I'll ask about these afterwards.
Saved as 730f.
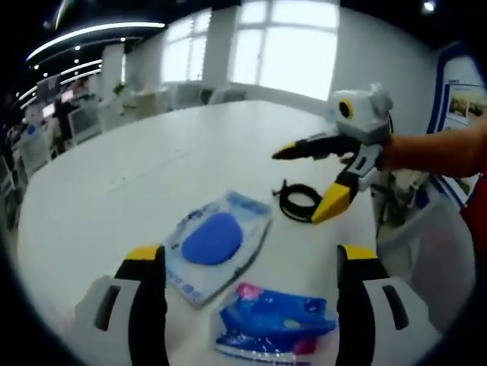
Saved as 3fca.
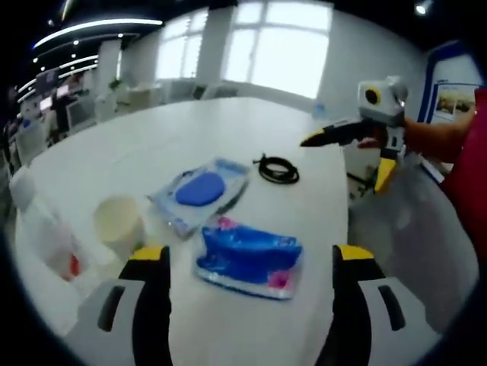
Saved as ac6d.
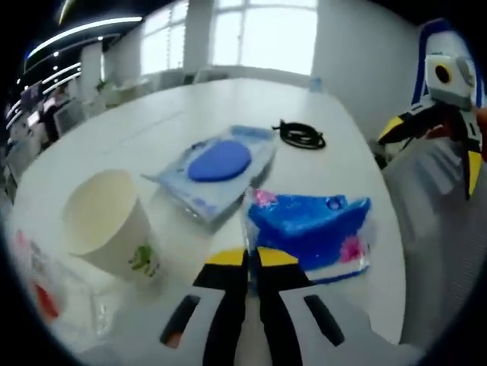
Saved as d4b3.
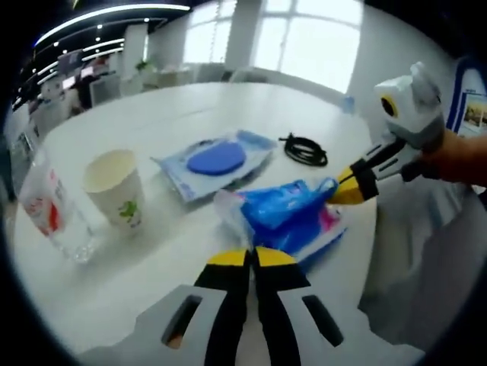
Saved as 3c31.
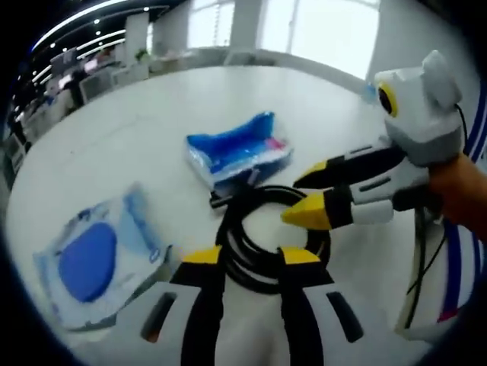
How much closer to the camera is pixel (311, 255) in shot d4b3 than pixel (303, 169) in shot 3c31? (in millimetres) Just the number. 84
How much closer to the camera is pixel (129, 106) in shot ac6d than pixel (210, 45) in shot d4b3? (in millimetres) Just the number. 2036
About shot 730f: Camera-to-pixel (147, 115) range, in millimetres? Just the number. 2563
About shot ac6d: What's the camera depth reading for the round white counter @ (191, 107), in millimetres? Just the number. 492
